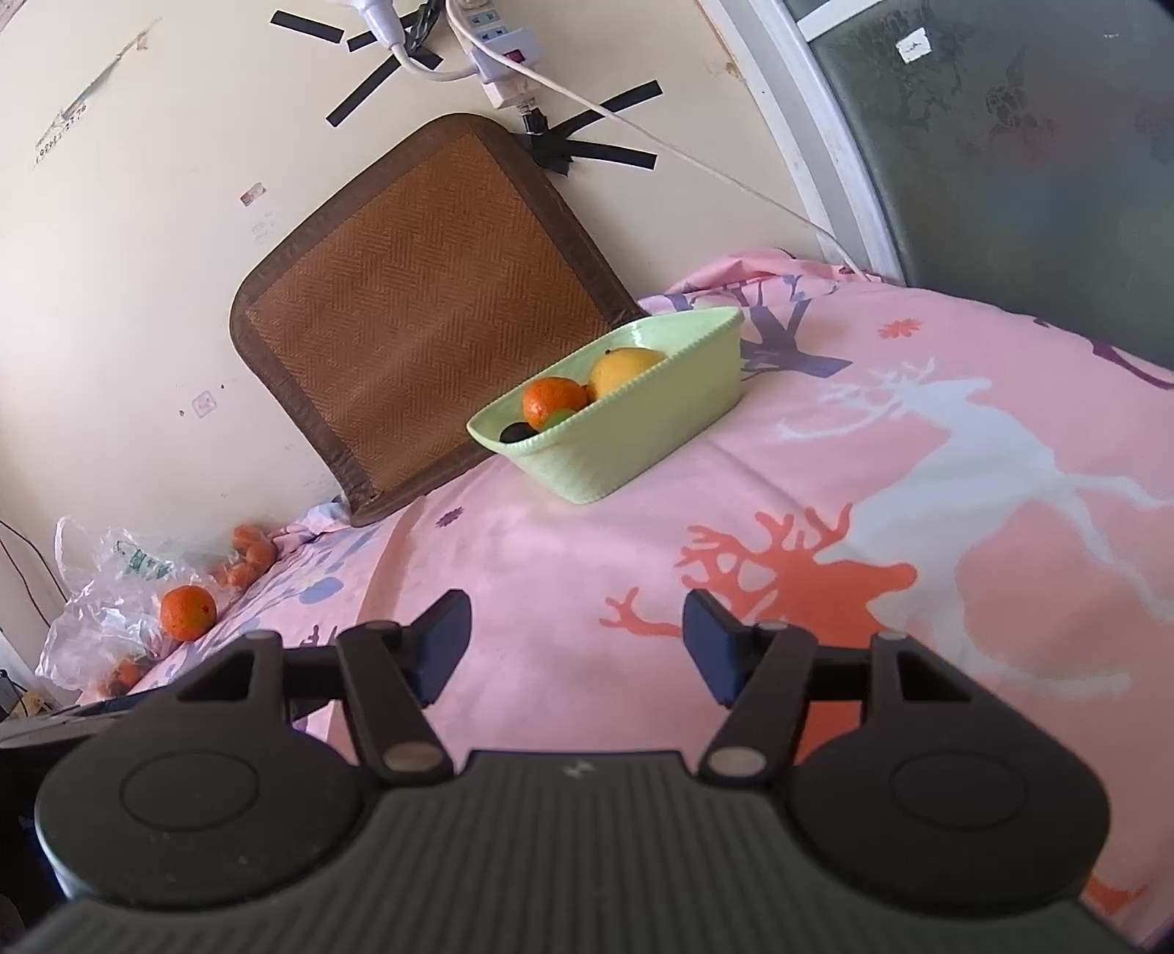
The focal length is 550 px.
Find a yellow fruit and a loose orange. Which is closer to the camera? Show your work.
Yellow fruit: at (624, 370), depth ≈ 31.7 cm
Loose orange: at (187, 613), depth ≈ 47.9 cm
Comparison: 31.7 < 47.9
Closer to the camera: yellow fruit
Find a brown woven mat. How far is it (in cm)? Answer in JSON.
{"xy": [412, 323], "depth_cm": 55.9}
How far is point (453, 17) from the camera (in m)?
0.41
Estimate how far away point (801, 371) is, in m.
0.33
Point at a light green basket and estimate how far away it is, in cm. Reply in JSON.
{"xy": [660, 418], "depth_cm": 30.3}
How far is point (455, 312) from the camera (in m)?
0.56
